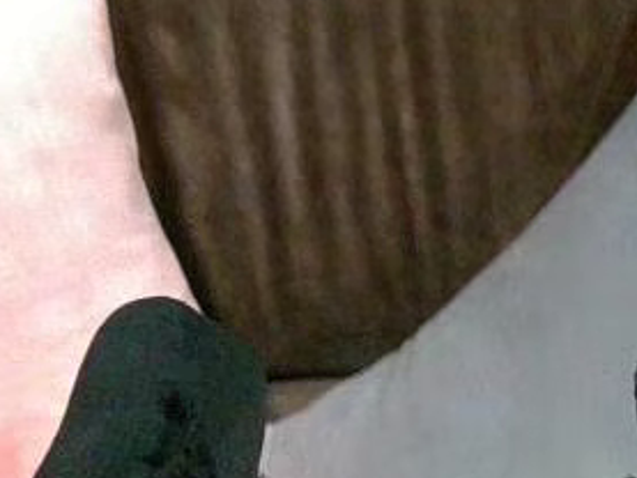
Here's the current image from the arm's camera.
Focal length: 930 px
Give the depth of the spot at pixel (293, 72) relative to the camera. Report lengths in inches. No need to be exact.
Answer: 25 inches
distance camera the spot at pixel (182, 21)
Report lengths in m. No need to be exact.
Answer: 0.63 meters
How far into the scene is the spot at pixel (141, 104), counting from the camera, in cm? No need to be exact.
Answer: 64 centimeters
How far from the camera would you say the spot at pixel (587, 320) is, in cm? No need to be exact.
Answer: 46 centimeters
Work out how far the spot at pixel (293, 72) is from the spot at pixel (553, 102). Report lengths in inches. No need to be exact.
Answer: 7 inches
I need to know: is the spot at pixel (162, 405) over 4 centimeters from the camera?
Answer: yep
